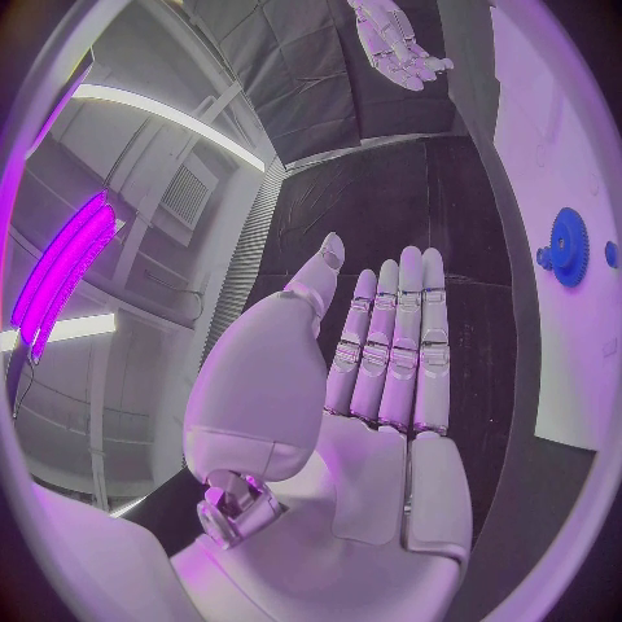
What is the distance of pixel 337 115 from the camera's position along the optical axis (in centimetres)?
86.9

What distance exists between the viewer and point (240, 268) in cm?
123.8

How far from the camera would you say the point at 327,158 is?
1145 mm

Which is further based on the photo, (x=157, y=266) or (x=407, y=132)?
(x=157, y=266)

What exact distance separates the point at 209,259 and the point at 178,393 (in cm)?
103.5

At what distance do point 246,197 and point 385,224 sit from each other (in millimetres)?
1442

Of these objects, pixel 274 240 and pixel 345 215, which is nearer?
pixel 345 215

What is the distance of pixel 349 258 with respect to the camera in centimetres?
82.2

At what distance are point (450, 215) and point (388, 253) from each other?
35.2 cm

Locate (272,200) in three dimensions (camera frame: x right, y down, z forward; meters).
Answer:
(-0.338, -0.746, 1.317)

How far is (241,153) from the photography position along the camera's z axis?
1346 millimetres

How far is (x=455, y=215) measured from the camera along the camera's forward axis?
2.006 ft

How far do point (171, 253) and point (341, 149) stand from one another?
172.9cm

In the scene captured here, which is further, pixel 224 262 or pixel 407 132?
pixel 224 262

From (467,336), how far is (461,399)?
197 millimetres

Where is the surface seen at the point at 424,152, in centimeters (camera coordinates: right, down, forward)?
(65.7, -76.6, 75.4)

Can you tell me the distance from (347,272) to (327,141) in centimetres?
89.4

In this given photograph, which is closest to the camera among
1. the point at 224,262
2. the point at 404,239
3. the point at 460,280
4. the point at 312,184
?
the point at 460,280

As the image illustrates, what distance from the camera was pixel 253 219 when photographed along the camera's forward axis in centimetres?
137.0

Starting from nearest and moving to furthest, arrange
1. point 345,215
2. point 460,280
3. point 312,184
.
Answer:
point 460,280
point 345,215
point 312,184

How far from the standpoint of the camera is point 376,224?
79.9cm

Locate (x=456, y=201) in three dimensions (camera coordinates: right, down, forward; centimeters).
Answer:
(69.1, -43.1, 61.6)

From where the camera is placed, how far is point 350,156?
103.4cm
